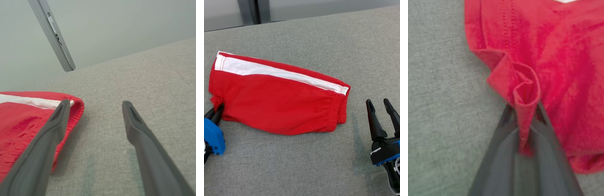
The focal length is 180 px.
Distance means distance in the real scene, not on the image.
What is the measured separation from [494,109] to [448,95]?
0.02 meters

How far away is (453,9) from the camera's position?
120mm

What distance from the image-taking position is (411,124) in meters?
0.09

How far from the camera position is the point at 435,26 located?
112 mm

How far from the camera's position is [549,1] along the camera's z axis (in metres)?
0.12

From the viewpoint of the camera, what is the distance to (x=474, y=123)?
0.279 feet

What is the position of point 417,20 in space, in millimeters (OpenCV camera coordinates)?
(-55, -49, 115)

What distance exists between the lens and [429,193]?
7.4cm

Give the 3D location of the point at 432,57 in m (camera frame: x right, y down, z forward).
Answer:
(-0.040, -0.022, 0.101)

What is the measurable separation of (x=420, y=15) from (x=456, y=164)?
96 mm

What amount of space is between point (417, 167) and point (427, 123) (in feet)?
0.06

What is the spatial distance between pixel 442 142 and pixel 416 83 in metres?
0.03

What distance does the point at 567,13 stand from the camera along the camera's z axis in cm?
11.6

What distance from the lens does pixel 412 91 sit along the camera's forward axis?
9.3 centimetres

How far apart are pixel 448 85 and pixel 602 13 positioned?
0.11 m

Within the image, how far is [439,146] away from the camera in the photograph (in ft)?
0.27

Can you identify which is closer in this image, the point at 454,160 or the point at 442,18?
the point at 454,160

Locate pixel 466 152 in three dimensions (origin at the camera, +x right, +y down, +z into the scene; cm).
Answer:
(-1.7, 2.3, 8.0)

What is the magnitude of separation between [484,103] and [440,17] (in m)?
0.07

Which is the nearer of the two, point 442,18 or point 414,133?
point 414,133
